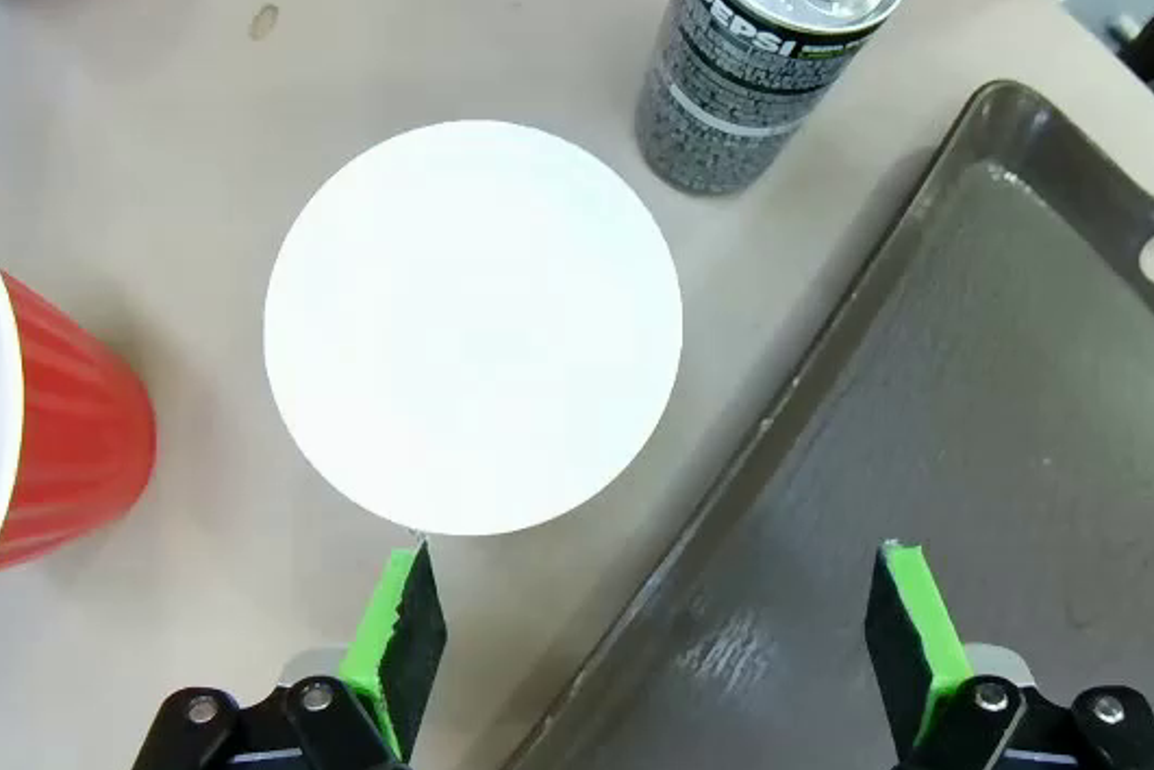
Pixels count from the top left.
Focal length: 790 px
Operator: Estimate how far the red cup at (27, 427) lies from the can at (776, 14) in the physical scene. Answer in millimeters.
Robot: 191 mm.
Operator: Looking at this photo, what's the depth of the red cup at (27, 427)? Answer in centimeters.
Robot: 13.7 cm.
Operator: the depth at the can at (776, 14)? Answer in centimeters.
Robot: 16.2 cm.
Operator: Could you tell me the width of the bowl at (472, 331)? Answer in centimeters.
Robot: 11.3 cm.
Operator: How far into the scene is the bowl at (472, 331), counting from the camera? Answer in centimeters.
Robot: 21.3 cm.
